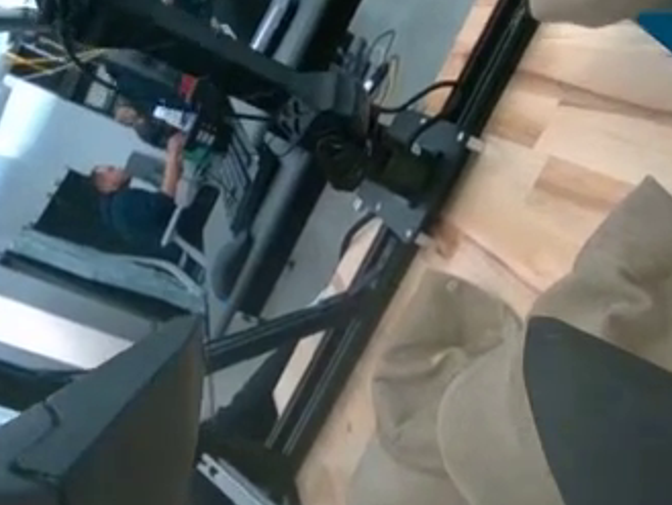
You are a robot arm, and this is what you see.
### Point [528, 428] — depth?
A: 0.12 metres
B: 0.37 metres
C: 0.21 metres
B

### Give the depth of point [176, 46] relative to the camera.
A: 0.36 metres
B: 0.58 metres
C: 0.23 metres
B

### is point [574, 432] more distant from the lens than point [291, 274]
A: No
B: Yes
A

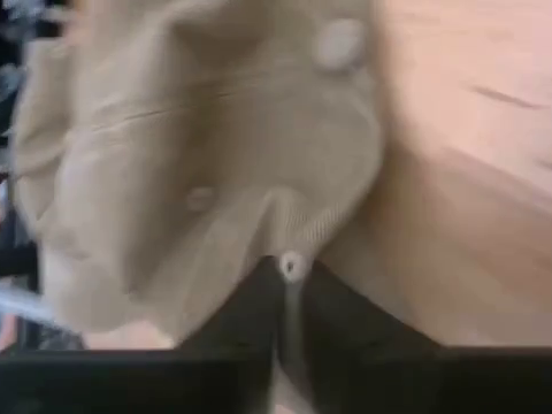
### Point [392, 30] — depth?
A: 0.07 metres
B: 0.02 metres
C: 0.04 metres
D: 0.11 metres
D

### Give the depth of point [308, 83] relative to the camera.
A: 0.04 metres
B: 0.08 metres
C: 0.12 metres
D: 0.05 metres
C

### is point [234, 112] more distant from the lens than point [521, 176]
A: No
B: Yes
B

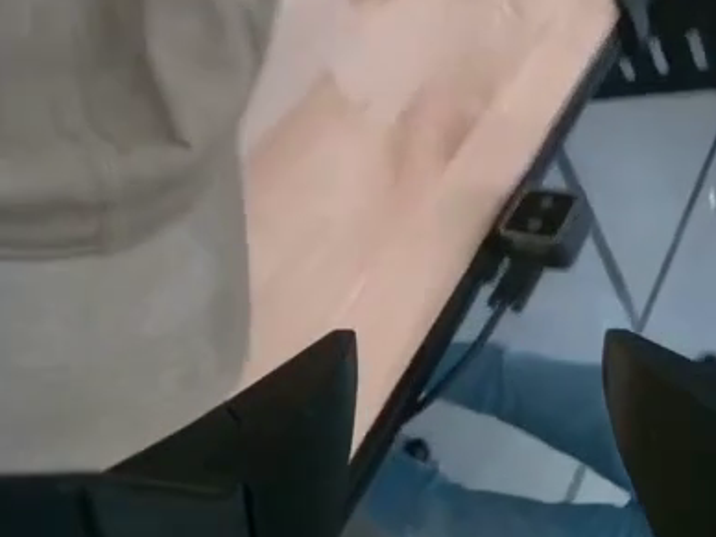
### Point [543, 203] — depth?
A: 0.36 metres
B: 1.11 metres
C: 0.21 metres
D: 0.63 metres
A

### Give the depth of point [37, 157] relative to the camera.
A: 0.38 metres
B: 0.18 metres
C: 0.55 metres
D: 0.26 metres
B

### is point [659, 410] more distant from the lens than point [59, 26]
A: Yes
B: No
B

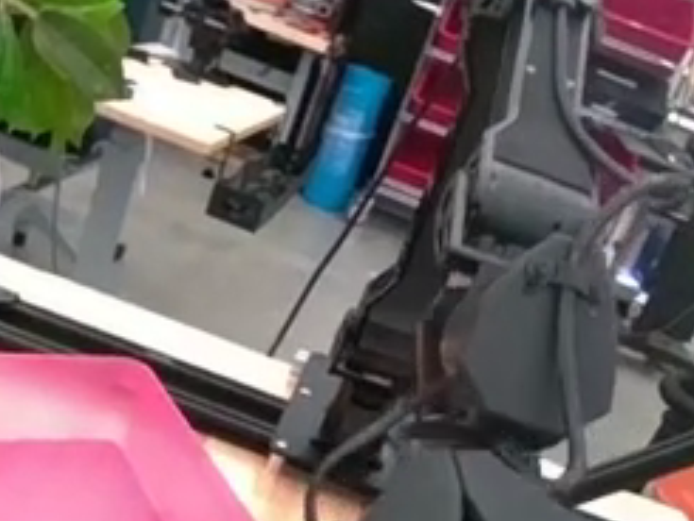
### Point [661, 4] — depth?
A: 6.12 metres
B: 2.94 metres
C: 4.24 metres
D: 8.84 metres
C

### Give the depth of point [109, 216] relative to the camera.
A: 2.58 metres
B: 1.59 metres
A

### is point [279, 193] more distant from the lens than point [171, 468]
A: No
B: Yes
B

